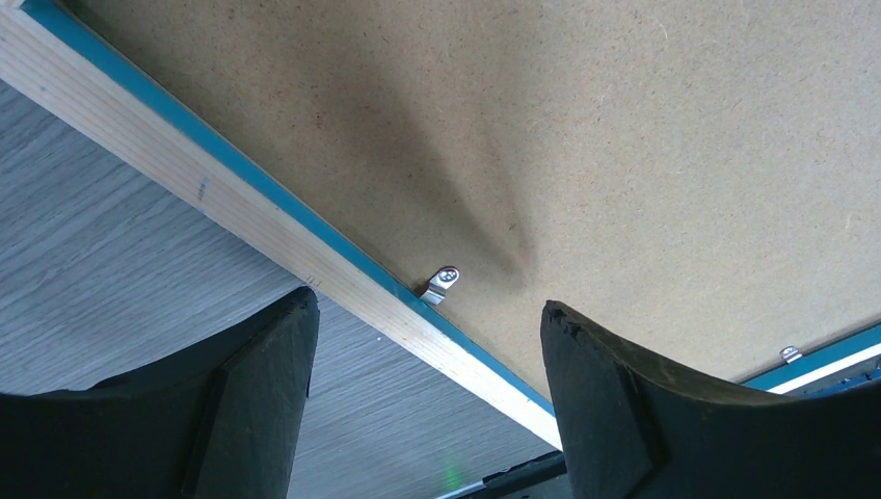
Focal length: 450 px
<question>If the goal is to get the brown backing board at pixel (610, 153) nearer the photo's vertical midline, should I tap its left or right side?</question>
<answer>right</answer>
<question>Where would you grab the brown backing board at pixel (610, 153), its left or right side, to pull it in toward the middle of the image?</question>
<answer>left</answer>
